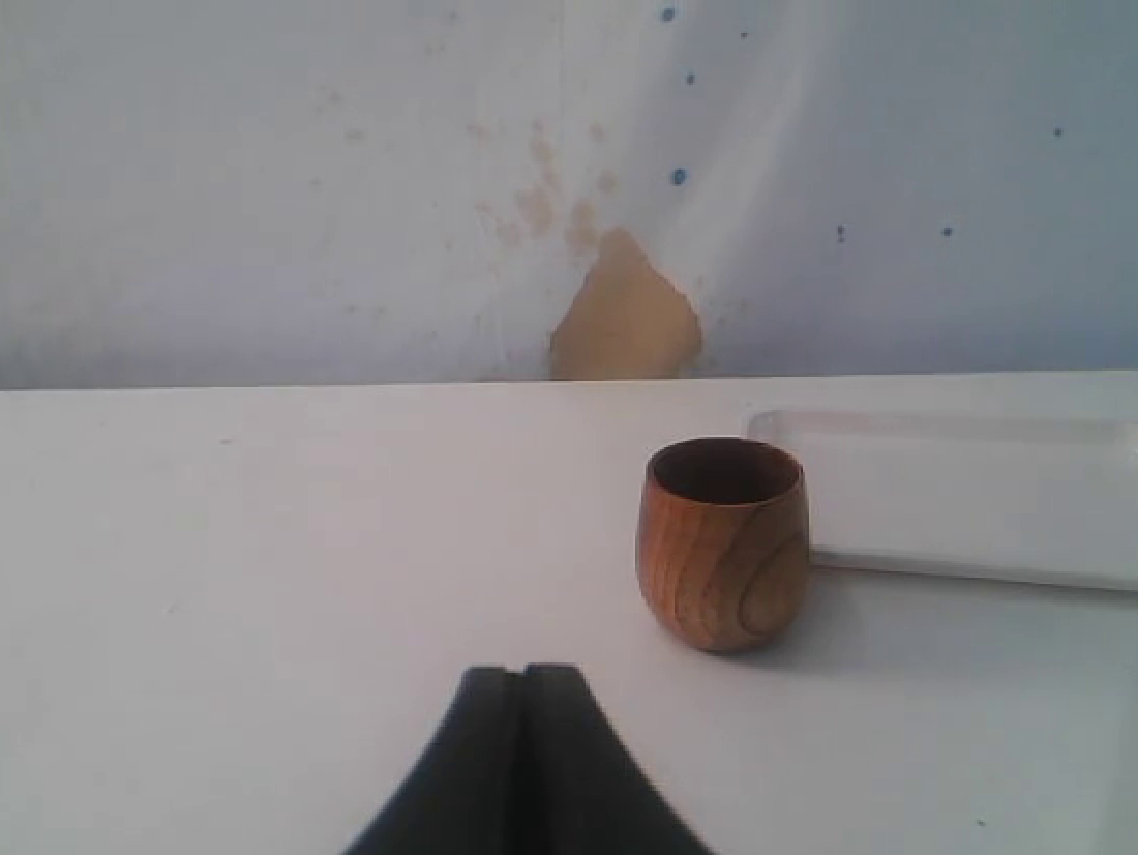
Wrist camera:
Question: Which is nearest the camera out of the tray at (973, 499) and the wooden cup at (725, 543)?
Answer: wooden cup

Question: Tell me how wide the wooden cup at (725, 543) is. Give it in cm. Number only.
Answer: 6.9

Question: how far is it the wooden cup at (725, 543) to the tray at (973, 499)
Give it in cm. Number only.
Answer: 20.7

